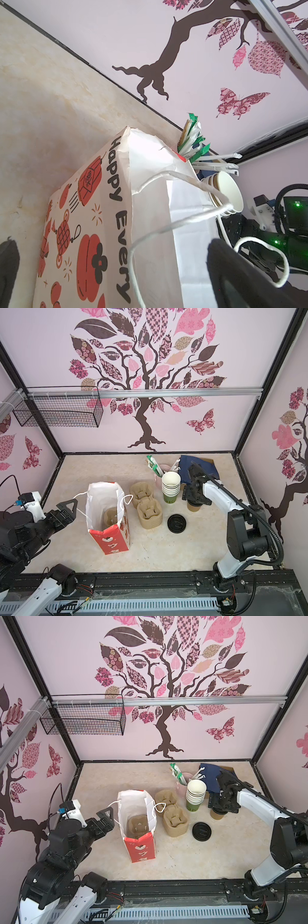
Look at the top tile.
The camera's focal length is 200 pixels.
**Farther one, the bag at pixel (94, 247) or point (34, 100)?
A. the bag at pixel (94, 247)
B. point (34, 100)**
B

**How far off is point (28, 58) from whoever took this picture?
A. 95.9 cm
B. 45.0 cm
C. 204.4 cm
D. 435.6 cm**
B

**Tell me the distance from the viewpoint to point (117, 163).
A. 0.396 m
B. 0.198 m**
B

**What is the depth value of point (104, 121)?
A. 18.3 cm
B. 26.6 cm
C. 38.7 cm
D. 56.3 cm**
D

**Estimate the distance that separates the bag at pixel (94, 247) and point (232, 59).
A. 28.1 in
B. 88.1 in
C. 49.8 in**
A

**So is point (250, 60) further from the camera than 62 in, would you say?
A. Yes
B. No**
B

